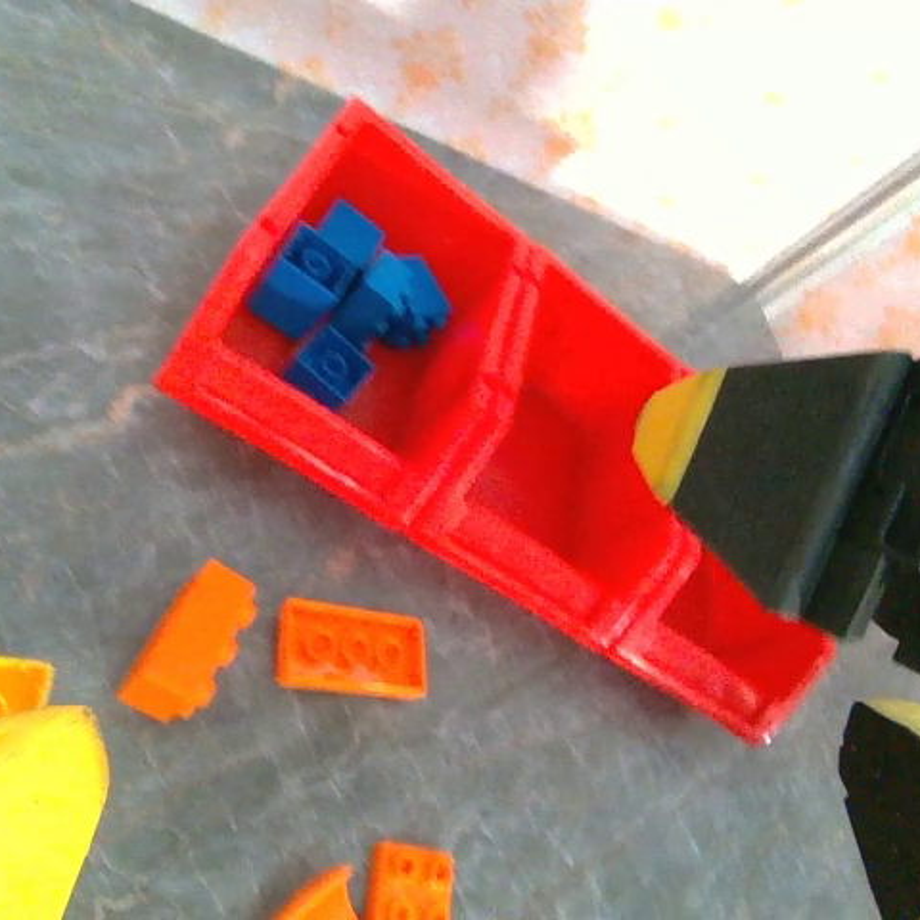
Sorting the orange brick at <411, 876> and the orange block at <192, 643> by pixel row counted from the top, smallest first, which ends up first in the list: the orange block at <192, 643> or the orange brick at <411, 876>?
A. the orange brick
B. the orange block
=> B
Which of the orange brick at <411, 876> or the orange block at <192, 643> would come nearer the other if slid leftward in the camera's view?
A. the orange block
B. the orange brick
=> B
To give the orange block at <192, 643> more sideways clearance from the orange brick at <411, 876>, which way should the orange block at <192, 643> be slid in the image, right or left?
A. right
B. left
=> B
